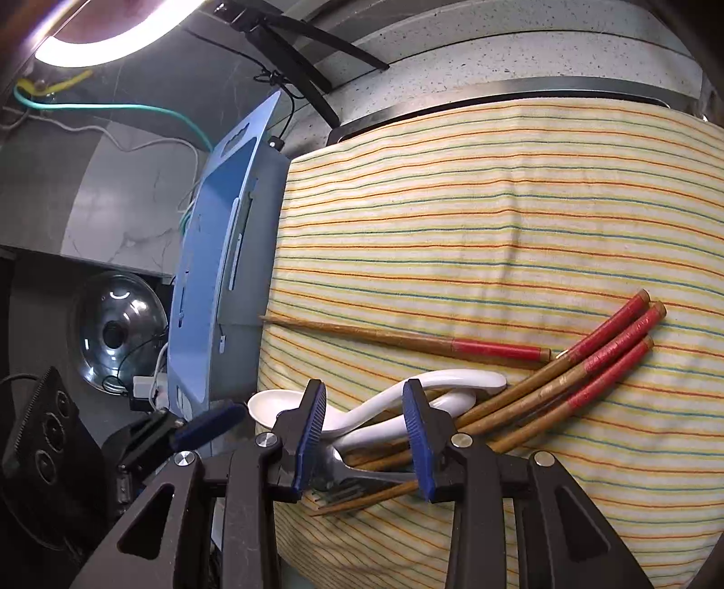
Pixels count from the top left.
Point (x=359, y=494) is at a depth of 14.0cm.
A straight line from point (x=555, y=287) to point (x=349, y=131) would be 25.9cm long.
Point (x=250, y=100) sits 32.6cm from the camera.
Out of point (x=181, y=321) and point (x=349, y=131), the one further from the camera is point (x=181, y=321).
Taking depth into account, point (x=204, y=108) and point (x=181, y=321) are 37.1cm apart.
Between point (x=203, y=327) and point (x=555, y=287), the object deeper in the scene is point (x=203, y=327).
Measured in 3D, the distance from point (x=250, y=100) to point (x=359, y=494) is 52.1cm.
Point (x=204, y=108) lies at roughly 33.1cm from the camera.
